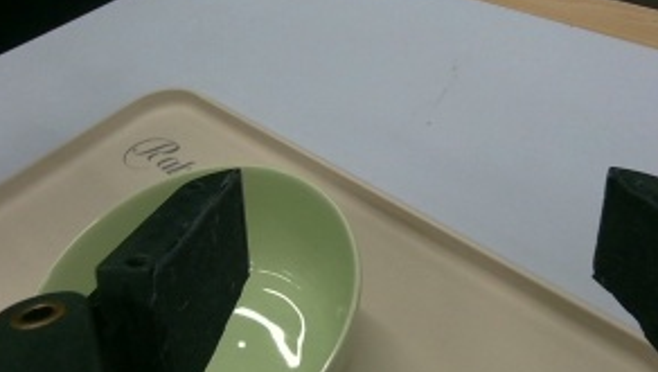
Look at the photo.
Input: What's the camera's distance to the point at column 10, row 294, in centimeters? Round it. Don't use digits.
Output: twenty-eight centimetres
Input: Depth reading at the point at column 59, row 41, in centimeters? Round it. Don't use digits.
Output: forty-seven centimetres
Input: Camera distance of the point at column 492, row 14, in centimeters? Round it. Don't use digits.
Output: thirty-nine centimetres
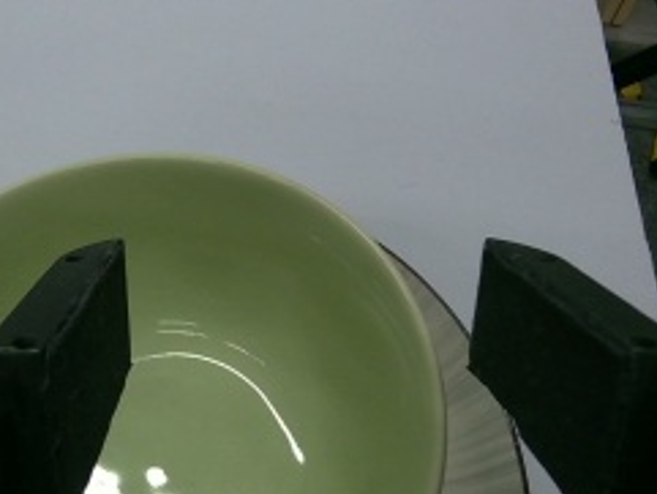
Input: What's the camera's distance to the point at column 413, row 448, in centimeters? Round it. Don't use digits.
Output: thirteen centimetres
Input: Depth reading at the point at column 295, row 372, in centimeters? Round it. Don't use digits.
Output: seventeen centimetres
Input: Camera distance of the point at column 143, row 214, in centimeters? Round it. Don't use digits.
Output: fifteen centimetres
